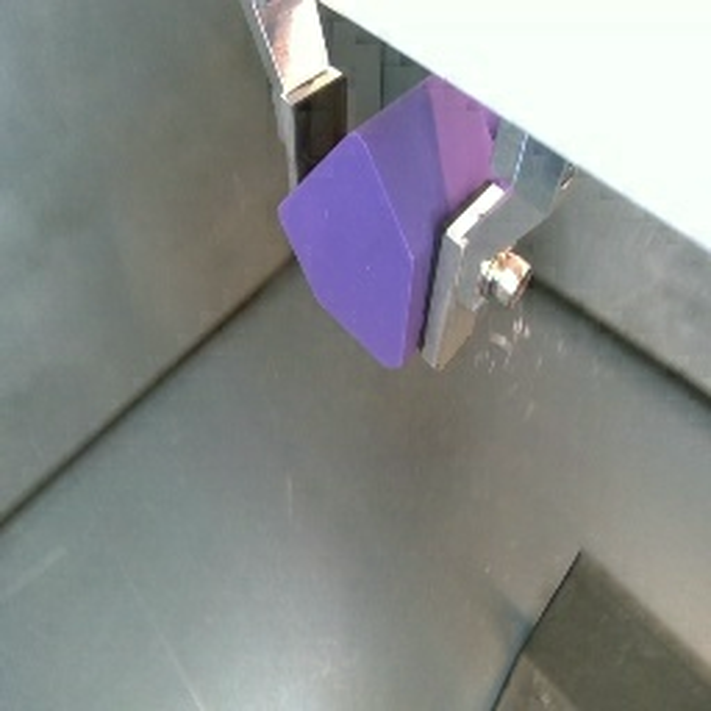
Q: depth of the point at (515, 362)
In cm, please. A rough figure will do. Write numbers in words.
A: twenty-five centimetres
Q: the point at (637, 426) vs the point at (540, 290), which is further away
A: the point at (540, 290)
Q: What's the distance from my viewpoint to the point at (501, 98)? In cm, please. A rough figure will do. Write numbers in words.
A: seven centimetres
Q: In the actual world, the point at (501, 98) is how far from the point at (515, 362)? In cm, please. A rough figure will do. Write numbers in words.
A: twenty centimetres
Q: Depth estimate for the point at (679, 576), please. In cm, please. A rough figure will do. Write numbers in words.
A: twenty centimetres
Q: For this image, determine the depth of the point at (598, 551). In cm, please. A rough figure will do. Write numbers in words.
A: twenty centimetres
